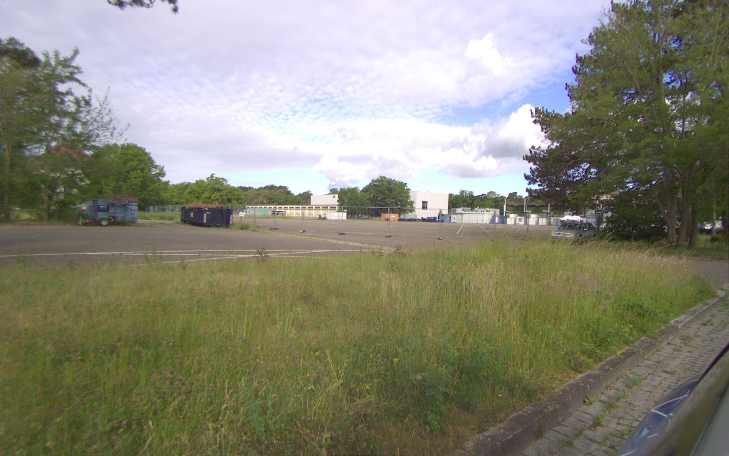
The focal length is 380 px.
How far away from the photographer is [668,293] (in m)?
7.08

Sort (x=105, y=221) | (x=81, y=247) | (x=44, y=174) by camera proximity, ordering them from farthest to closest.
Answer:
(x=105, y=221) → (x=44, y=174) → (x=81, y=247)

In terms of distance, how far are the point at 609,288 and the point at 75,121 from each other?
90.7 ft

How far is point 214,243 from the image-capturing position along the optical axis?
1405cm

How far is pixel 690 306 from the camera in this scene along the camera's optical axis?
22.3 ft

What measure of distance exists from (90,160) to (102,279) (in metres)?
21.2

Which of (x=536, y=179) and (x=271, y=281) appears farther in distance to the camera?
(x=536, y=179)

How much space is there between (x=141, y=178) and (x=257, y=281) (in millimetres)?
72600

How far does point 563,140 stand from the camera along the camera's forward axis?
2718 cm

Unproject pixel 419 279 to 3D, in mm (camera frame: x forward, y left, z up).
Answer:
(6332, -1005, -905)

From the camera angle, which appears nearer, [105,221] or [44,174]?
[44,174]

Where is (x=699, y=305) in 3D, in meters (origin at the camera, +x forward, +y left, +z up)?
(6.98, -6.30, -1.46)

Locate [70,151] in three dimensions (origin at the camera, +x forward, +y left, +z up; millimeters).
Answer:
(23991, 18419, 4426)

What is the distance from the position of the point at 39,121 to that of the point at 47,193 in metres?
4.95

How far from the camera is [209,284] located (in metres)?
5.55

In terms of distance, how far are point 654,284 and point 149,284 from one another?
8462 mm

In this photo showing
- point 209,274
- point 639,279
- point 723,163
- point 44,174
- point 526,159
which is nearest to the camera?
point 209,274

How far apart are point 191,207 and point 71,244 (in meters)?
22.3

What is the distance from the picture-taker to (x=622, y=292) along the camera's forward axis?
5.84 meters

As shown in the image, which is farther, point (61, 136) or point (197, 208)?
point (197, 208)

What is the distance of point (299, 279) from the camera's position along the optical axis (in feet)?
19.5

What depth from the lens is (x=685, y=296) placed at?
6.90m

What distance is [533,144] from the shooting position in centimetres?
2880
